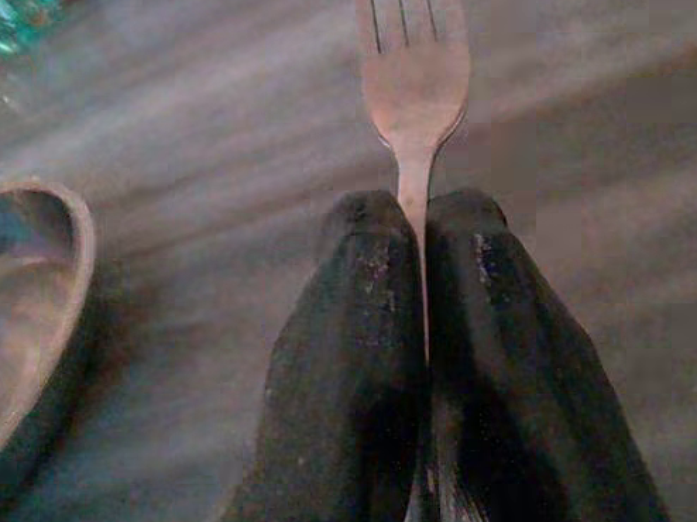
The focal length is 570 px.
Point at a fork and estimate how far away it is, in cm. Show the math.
Position in the image: (416, 67)
Edges: (370, 113), (465, 102)
Apparent span = sqrt((465 - 370)^2 + (113 - 102)^2) = 96 px
True span ≈ 1.9 cm
Depth = focal length * true span / apparent span = 570 * 1.9 / 96 = 11.3 cm
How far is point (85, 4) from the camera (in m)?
0.393
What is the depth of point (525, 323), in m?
0.063
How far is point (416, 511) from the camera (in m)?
0.073
